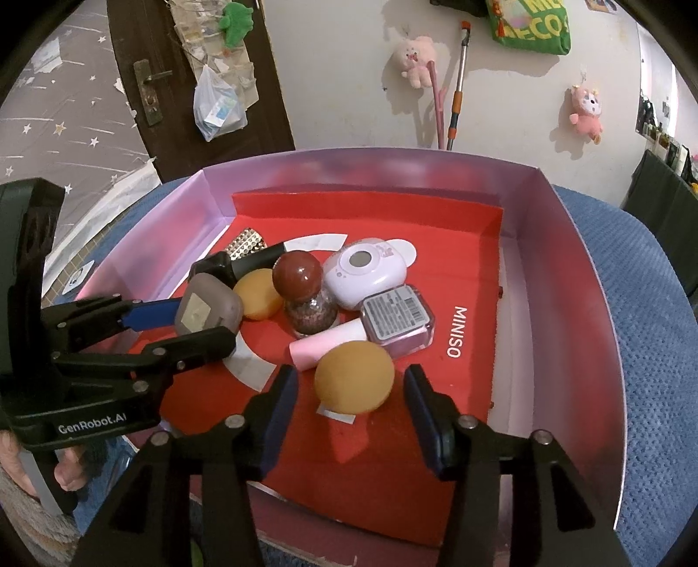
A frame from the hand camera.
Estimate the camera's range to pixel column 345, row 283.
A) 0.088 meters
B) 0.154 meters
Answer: B) 0.154 meters
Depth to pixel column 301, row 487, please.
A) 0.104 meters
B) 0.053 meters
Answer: A) 0.104 meters
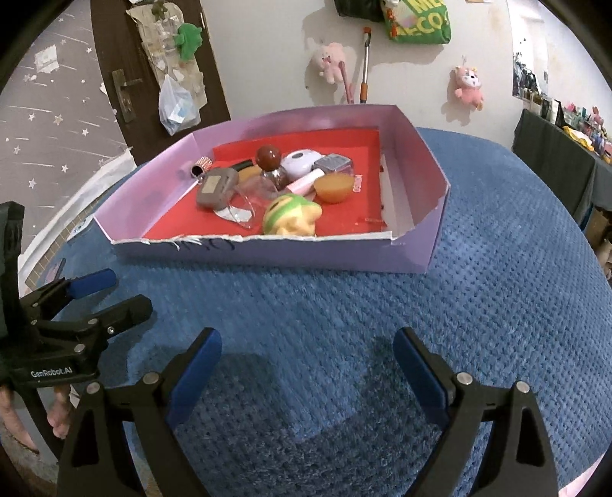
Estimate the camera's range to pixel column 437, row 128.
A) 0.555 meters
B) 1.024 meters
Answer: B) 1.024 meters
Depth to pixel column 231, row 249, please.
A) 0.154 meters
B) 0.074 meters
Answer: A) 0.154 meters
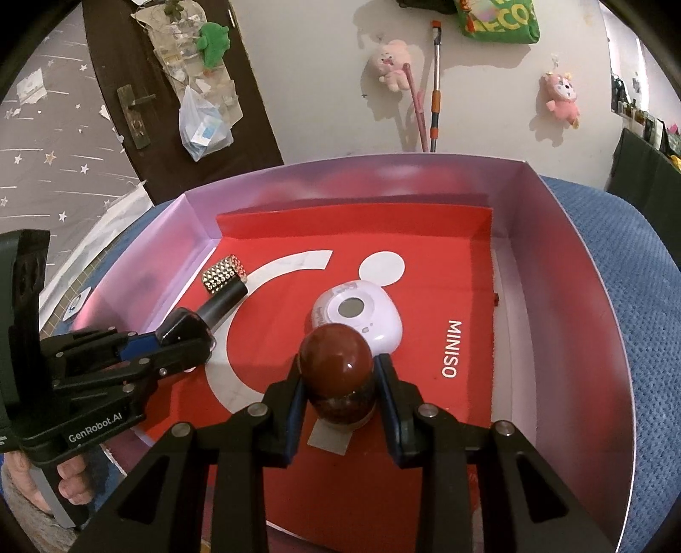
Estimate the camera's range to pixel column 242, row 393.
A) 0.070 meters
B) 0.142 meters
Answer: B) 0.142 meters
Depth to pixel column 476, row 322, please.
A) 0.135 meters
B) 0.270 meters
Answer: A) 0.135 meters
